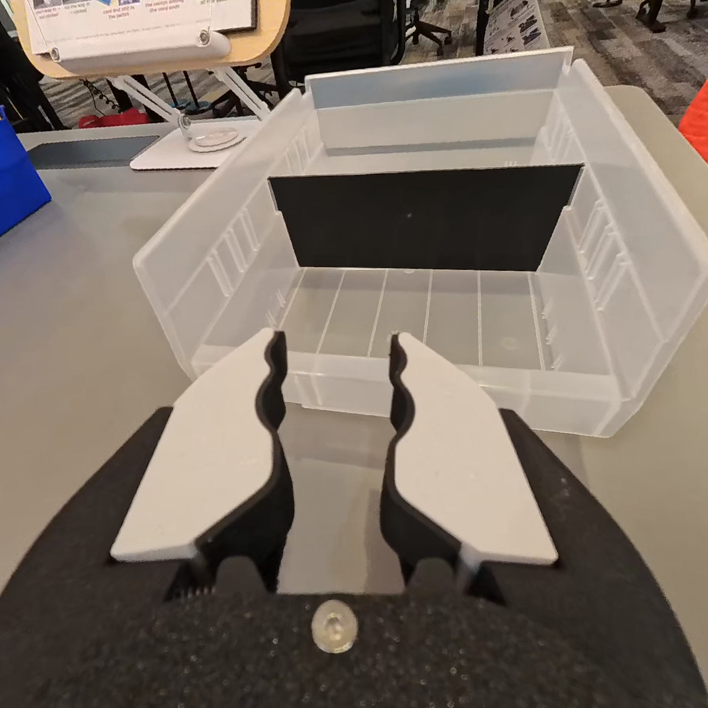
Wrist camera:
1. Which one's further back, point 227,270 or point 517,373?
point 227,270
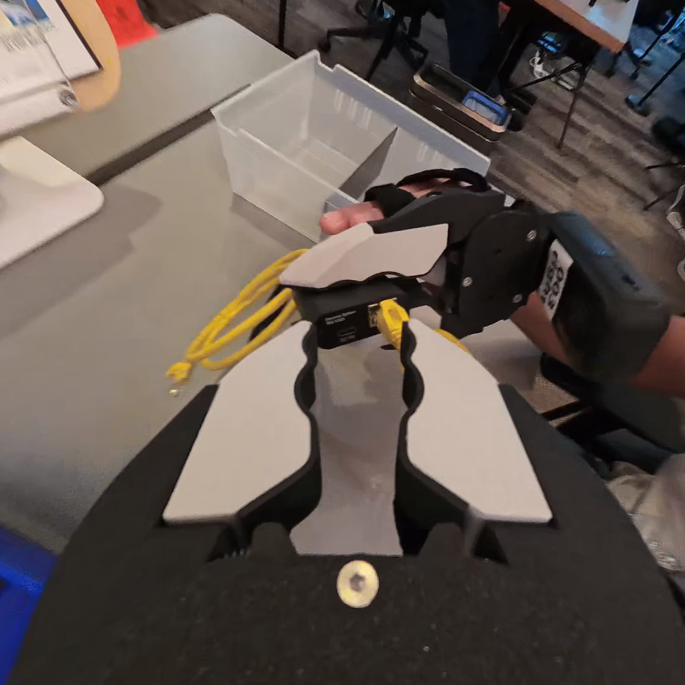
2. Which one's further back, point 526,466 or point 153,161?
point 153,161
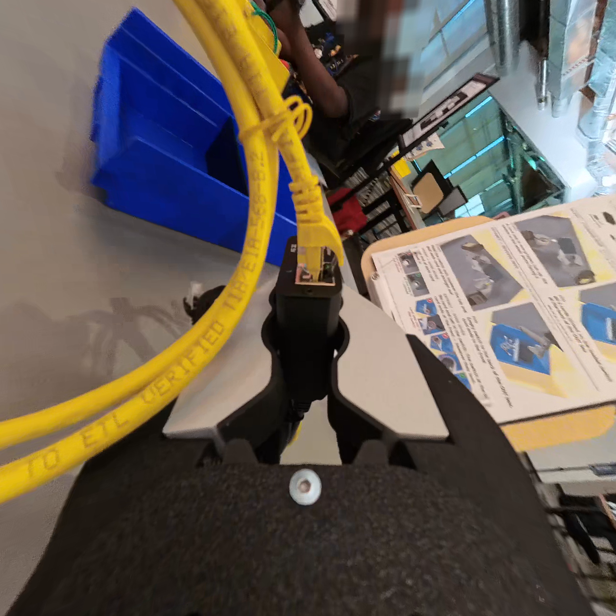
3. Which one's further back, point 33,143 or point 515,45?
point 515,45
